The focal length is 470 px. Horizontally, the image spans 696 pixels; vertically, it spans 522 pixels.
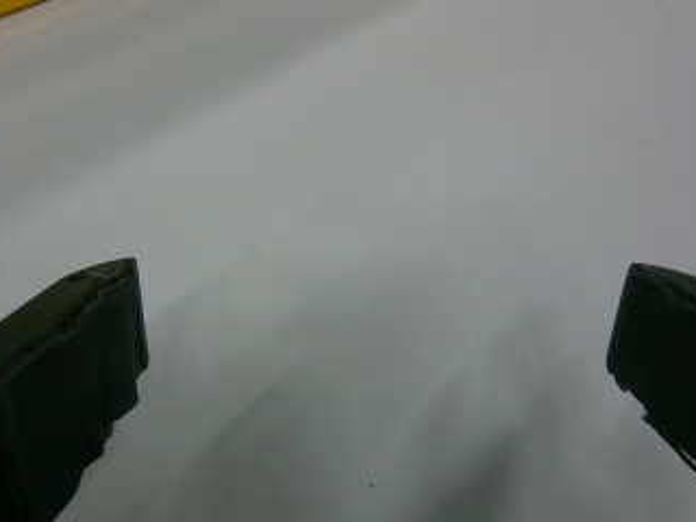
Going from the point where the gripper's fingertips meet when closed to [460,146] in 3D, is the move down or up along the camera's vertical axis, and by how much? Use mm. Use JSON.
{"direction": "up", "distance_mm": 50}

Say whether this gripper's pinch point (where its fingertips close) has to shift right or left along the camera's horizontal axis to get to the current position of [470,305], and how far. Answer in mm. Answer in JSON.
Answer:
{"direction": "right", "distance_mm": 30}

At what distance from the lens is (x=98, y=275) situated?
0.077 meters

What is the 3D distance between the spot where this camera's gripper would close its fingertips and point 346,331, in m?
0.022

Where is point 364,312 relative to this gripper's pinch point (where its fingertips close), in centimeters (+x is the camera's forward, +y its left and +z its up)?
(2.1, 0.1, -0.7)

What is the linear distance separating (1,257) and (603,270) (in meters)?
0.185

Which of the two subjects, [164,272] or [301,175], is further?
[301,175]

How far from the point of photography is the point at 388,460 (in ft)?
0.371

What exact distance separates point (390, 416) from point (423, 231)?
0.061 metres

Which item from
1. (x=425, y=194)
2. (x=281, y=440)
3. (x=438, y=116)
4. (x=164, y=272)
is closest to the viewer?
(x=281, y=440)

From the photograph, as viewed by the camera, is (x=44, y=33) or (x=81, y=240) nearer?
(x=81, y=240)

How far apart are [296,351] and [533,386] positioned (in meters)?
0.063

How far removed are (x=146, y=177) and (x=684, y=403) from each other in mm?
158

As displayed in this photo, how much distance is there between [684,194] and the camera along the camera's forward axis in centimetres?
16.7

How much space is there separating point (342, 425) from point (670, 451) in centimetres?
8.1

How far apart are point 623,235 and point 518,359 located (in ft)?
0.201

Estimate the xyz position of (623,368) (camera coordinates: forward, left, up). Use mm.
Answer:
(86, -50, -19)

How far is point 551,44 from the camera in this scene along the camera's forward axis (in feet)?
0.713

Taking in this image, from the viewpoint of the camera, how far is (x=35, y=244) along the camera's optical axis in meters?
0.143

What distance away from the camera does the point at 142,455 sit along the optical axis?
0.363 feet

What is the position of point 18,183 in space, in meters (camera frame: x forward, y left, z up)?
(0.157, 0.113, 0.026)

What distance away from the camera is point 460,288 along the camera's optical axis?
0.141 metres

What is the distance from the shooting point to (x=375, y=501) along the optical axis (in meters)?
0.108

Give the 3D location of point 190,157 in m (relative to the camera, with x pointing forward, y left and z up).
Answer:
(0.167, 0.056, 0.037)

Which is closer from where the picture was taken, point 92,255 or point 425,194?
point 92,255

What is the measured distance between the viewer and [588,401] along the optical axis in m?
0.124

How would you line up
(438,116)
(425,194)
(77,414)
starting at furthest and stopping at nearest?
(438,116)
(425,194)
(77,414)
